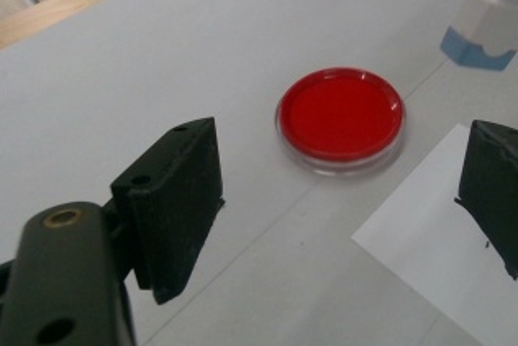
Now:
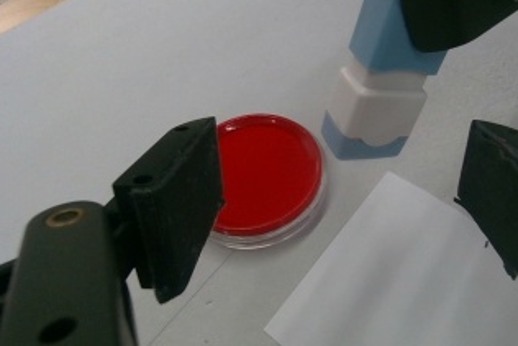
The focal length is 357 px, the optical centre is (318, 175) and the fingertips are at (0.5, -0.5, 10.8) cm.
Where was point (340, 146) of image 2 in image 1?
[461, 54]
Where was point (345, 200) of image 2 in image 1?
[420, 143]
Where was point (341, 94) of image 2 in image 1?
[469, 6]
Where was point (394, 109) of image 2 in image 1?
[512, 20]
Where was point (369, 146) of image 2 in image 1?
[486, 55]
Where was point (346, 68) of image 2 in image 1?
out of view
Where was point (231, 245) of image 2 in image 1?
[319, 169]
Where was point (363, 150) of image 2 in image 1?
[480, 58]
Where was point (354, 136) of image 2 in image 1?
[478, 42]
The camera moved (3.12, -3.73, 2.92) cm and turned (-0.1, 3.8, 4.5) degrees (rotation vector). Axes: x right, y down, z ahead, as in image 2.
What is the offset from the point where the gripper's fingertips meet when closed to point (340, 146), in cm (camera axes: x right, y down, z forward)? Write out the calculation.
In image 1: (461, 54)
Lens distortion: small
Corrected for the turn = (461, 54) rotated by (0.1, -3.8, -4.5) degrees = (425, 46)
Parallax in y = 46 - 146 = -100 px
Pixels from centre = 46 - 175 = -129 px
Depth = (focal length * move down - pixels from centre * move ahead) / parallax = (357 * (-3.73) - (-129) * 2.92) / (-100) = (-1331.61 - (-376.68)) / (-100) = -954.93 / (-100) = 9.5 cm
Right of the camera = (x - centre x) * depth / focal length = (340 - 318) * 9.5 / 357 = 0.6 cm
Down from the camera = (y - centre y) * depth / focal length = (146 - 175) * 9.5 / 357 = -0.8 cm
From the fingertips = (right, down, depth) - fingertips = (0.6, -0.8, 9.5) - (0.5, -0.5, 10.8) = (0.1, -0.3, -1.3) cm
If I closed now, would that point be between the fingertips? yes
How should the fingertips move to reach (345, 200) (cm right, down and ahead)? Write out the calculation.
In image 1: (420, 143)
Lens distortion: small
Corrected for the turn = (420, 143) rotated by (0.1, -3.8, -4.5) degrees = (392, 136)
Parallax in y = 136 - 200 = -64 px
Pixels from centre = 136 - 175 = -39 px
Depth = (focal length * move down - pixels from centre * move ahead) / parallax = (357 * (-3.73) - (-39) * 2.92) / (-64) = (-1331.61 - (-113.88)) / (-64) = -1217.73 / (-64) = 19.0 cm
Right of the camera = (x - centre x) * depth / focal length = (345 - 318) * 19.0 / 357 = 1.4 cm
Down from the camera = (y - centre y) * depth / focal length = (200 - 175) * 19.0 / 357 = 1.3 cm
From the fingertips = (right, down, depth) - fingertips = (1.4, 1.3, 19.0) - (0.5, -0.5, 10.8) = (0.9, 1.8, 8.2) cm
If I closed now, would that point be between the fingertips? no
